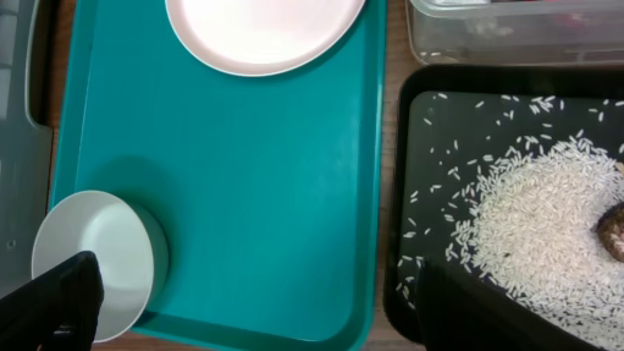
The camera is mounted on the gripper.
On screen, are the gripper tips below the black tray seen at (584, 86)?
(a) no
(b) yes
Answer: (b) yes
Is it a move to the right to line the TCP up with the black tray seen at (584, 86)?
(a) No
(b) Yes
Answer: (b) Yes
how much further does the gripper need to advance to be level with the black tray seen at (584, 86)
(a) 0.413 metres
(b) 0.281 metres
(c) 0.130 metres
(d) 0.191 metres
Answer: (d) 0.191 metres
